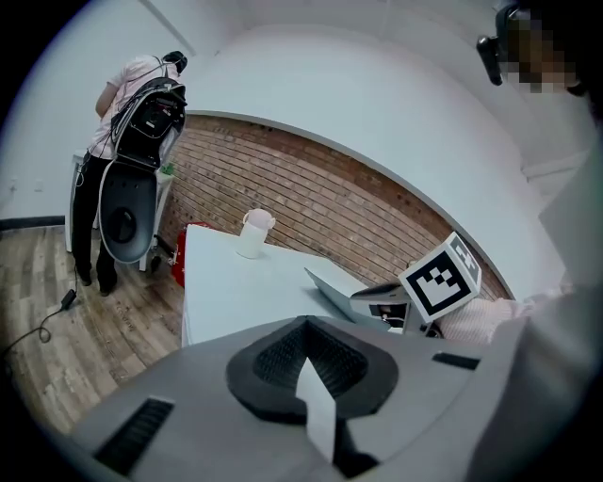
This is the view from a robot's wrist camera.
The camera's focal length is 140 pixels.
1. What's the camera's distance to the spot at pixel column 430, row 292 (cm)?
11.3 cm
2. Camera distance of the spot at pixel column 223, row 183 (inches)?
39.9 in
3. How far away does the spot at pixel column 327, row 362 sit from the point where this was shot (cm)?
7.8 cm
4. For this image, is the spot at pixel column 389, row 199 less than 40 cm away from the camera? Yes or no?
no
